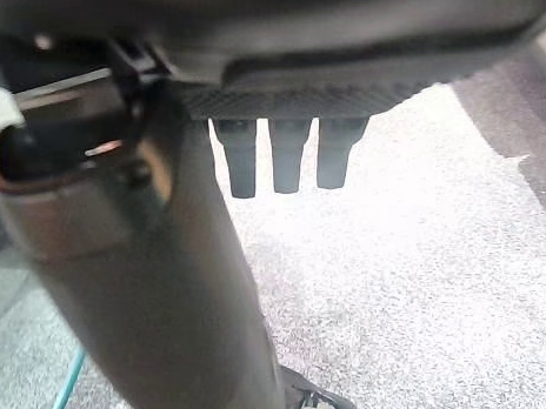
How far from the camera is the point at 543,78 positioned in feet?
2.311

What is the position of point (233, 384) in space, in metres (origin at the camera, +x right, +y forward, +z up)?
(-0.009, 0.085, -0.044)

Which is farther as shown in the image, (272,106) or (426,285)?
(426,285)

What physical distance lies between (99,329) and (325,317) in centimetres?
53.1

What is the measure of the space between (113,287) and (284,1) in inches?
2.07

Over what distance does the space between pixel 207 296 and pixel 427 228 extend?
599mm

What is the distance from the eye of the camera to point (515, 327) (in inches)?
21.57

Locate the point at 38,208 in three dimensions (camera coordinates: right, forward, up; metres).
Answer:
(-0.036, 0.054, -0.001)

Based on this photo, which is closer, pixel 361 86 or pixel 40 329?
pixel 361 86

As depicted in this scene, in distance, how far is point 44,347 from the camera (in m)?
0.549

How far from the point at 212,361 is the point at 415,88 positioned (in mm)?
70

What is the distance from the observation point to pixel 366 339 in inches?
21.58

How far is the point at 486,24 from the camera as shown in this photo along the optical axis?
5.1 centimetres

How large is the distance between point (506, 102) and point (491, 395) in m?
0.510

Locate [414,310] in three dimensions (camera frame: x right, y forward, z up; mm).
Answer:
(222, 560, -166)

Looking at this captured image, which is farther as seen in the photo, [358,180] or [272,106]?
[358,180]

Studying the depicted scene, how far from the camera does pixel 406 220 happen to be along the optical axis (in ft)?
2.004

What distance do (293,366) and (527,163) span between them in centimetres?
53.0

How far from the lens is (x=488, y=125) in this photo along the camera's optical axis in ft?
2.205

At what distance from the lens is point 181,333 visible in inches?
2.81

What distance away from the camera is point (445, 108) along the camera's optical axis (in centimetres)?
68.7
